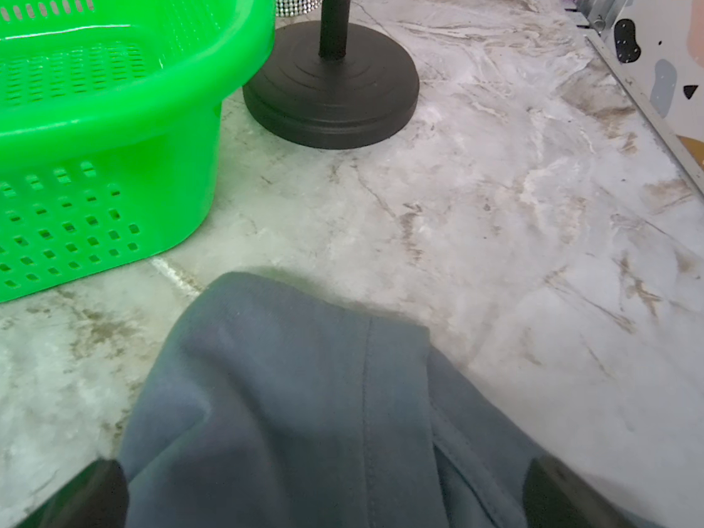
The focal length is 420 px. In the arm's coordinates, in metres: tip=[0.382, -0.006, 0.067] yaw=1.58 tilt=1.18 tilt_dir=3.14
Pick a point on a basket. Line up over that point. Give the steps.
Basket: at (0, 39)
Where the gripper would land: (323, 525)
Gap right in the picture ≈ -0.217 m
Gap up in the picture ≈ 0.246 m
Picture right, in the arm's axes = (cos(yaw), sin(yaw)) = (cos(1.58), sin(1.58)) = (-0.009, 1.000)
Picture up, in the arm's axes = (-sin(yaw), cos(yaw)) = (-1.000, -0.009)
Move = gap right · picture right + gap up · picture up = -0.217 · (-0.009, 1.000) + 0.246 · (-1.000, -0.009) = (-0.244, -0.219) m
Goal = tip + move = (0.382, -0.006) + (-0.244, -0.219) = (0.138, -0.225) m
Distance to move = √((-0.244)² + (-0.219)²) = 0.328 m
Lined up before the move (within 0.02 m)? 0.328 ≥ 0.02, so no
